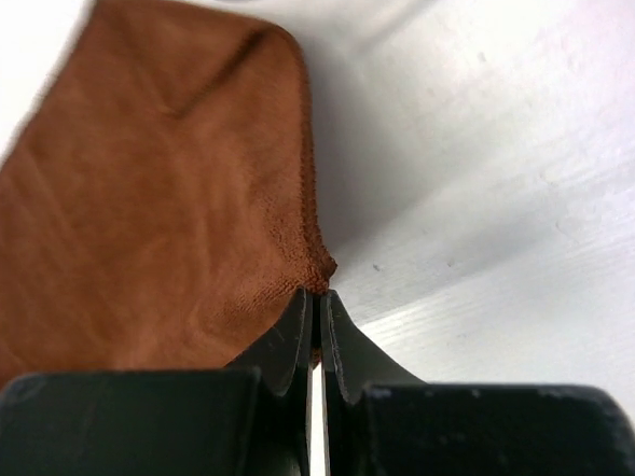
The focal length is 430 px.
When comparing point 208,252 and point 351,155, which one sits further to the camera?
point 208,252

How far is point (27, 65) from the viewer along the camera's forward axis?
0.328 meters

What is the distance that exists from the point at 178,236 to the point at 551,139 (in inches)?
9.14

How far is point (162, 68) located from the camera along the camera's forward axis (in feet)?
0.861

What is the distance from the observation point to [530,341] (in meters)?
0.225

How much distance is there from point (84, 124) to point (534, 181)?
0.971 feet

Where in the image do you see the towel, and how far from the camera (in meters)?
[151, 178], 0.293 meters

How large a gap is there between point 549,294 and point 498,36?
13.0 centimetres

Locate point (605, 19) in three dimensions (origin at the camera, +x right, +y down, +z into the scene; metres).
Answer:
(0.123, -0.093, 0.181)

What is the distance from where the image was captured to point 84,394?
1.29 inches

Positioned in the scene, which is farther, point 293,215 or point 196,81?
point 196,81

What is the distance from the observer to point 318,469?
0.299 m

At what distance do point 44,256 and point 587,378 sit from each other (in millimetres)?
399

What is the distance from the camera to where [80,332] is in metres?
0.358

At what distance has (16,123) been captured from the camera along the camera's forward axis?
35.0 cm

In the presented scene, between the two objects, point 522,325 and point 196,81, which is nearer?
point 522,325

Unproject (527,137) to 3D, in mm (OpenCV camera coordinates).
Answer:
(101, -48, 203)

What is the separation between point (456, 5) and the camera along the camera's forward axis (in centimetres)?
20.2
